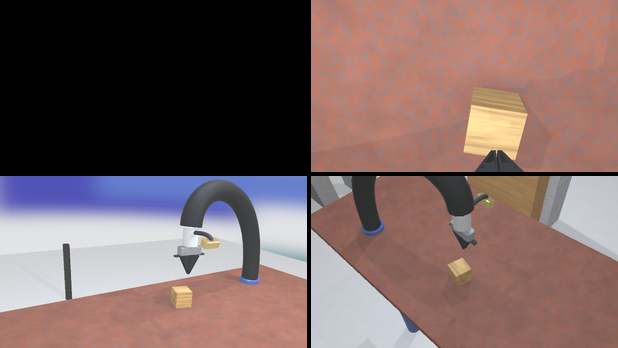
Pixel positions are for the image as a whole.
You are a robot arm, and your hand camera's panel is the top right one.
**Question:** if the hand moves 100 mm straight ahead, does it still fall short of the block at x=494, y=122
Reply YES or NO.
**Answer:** NO

